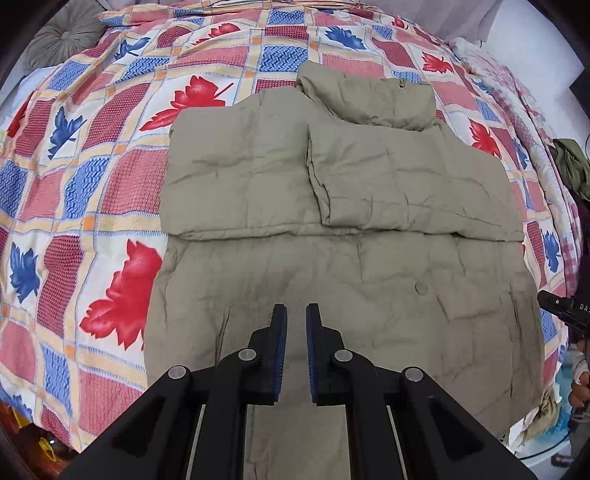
[INFO] the large khaki quilted jacket at x=332, y=221 camera distance (metres): 0.221
[INFO] excess range of the spot at pixel x=201, y=130 relative to the spot at pixel x=320, y=343 (metres): 0.142
[INFO] Euclidean the large khaki quilted jacket at x=332, y=221–the spot at pixel x=124, y=296 (metres): 0.239
[INFO] more remote of the spot at pixel x=219, y=124 and the spot at pixel x=124, y=296: spot at pixel x=219, y=124
[INFO] distance the spot at pixel x=280, y=137 to the spot at pixel x=306, y=204 (metres): 0.089
